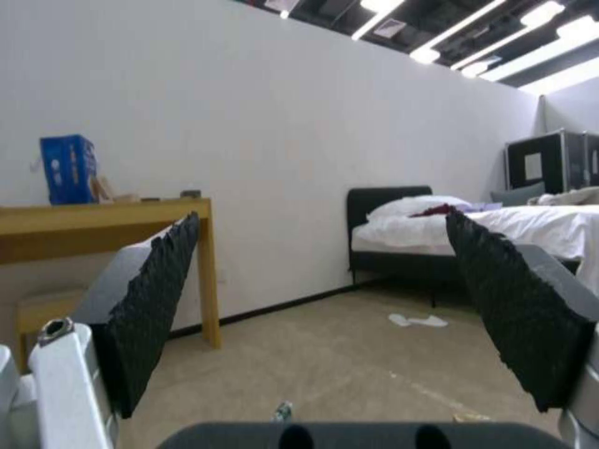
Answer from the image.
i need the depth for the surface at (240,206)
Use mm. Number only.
2685

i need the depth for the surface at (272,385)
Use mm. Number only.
1545

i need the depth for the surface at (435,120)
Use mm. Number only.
4145

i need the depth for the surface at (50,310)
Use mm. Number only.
1806

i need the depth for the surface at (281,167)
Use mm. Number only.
2907

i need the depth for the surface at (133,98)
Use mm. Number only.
2270

